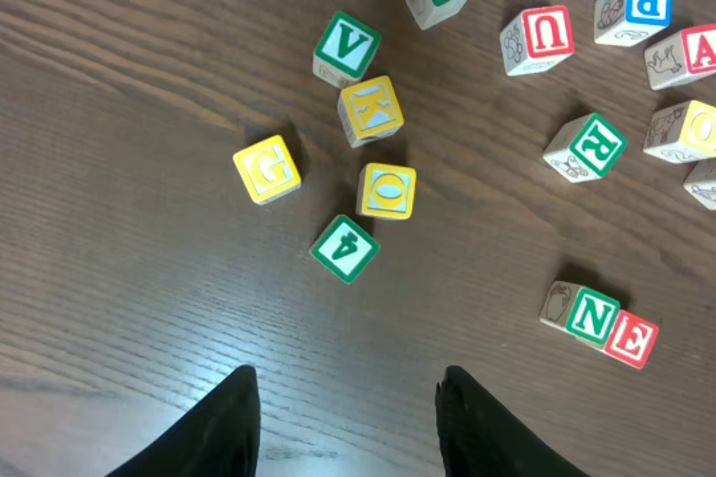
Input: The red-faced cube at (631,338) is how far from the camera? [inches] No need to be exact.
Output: 11 in
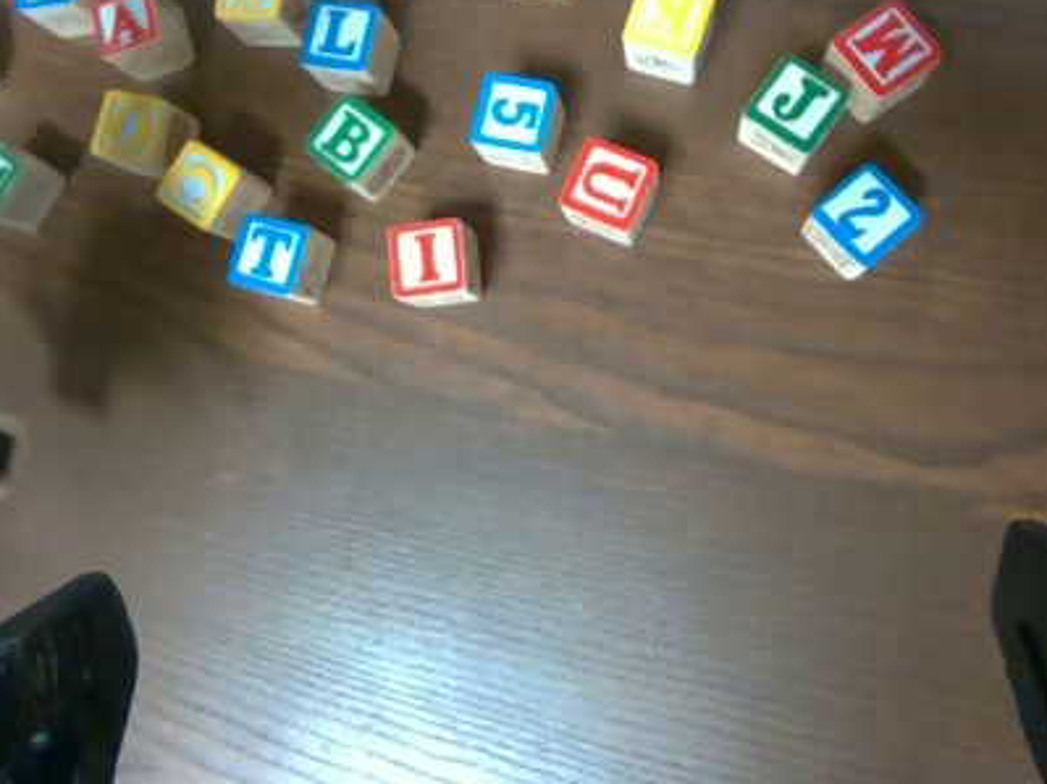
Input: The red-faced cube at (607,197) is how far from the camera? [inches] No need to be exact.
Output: 13 in
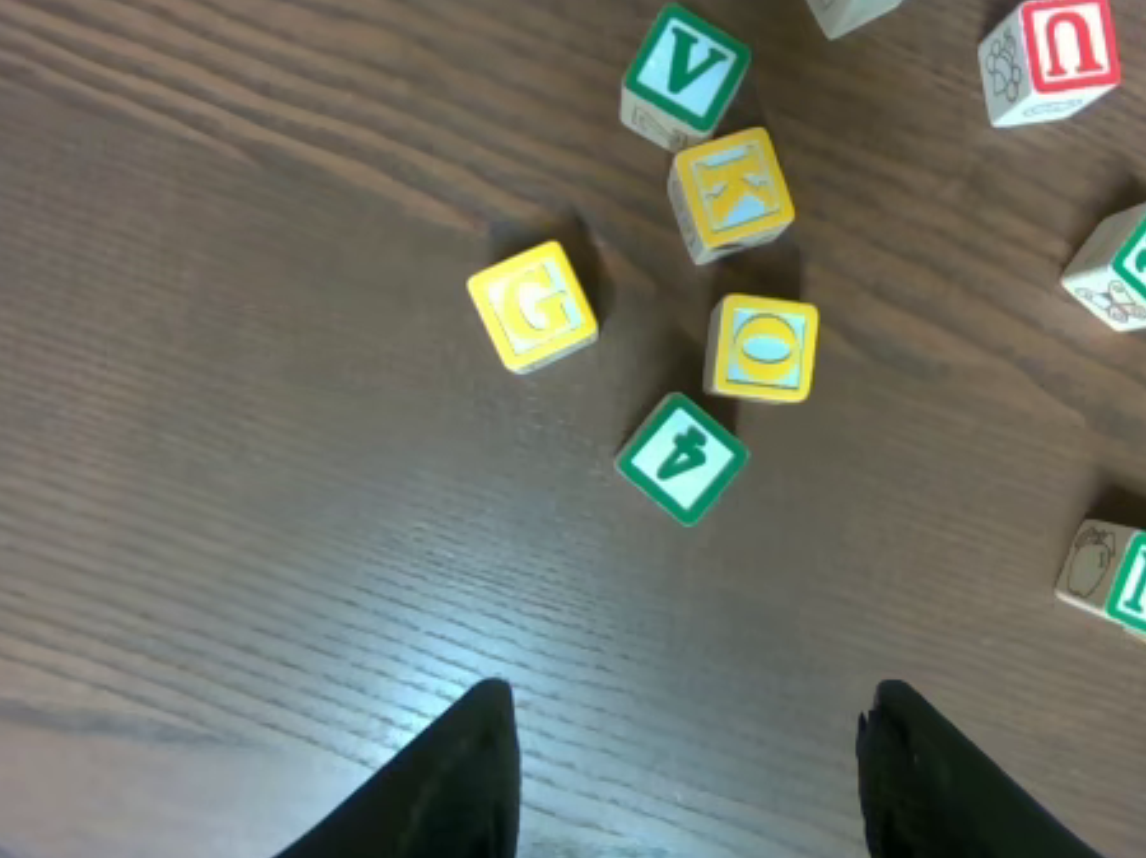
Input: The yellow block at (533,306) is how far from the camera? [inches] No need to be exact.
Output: 10 in
